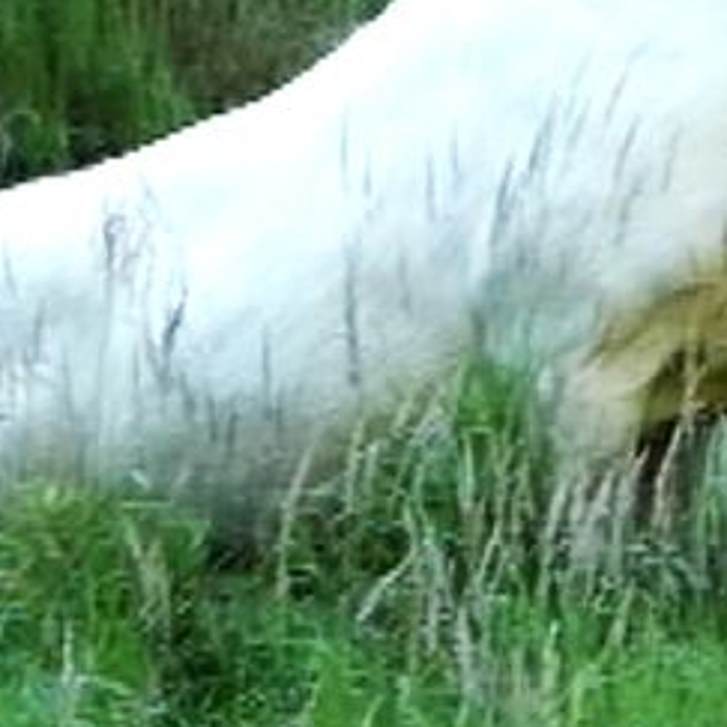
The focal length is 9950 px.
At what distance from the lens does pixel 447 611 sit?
11.8 metres

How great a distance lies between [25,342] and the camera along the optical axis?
1287cm

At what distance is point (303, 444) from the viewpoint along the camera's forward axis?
12.6 meters

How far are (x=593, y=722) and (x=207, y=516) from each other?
1.60 meters

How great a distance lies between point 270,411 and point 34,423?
37 centimetres

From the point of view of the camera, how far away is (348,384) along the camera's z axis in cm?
1256

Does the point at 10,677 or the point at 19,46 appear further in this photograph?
the point at 19,46

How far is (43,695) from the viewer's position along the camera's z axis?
37.8 feet

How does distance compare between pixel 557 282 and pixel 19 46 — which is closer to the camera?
pixel 557 282

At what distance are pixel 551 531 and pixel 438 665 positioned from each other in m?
0.34

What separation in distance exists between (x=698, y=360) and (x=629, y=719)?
1.31 meters

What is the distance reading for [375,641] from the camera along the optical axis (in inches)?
472

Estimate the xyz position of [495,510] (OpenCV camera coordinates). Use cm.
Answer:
(16, 18, 1209)

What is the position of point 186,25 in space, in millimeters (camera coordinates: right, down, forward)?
(-385, -737, 21673)

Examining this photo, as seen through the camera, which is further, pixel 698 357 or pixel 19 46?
pixel 19 46

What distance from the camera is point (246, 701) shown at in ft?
39.2

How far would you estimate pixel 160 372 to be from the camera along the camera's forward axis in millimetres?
12607

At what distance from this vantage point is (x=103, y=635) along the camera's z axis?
39.3ft

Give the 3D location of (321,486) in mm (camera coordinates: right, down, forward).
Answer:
(-53, 155, 12535)

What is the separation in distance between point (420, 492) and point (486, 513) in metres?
0.09

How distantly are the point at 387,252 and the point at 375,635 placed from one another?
69cm
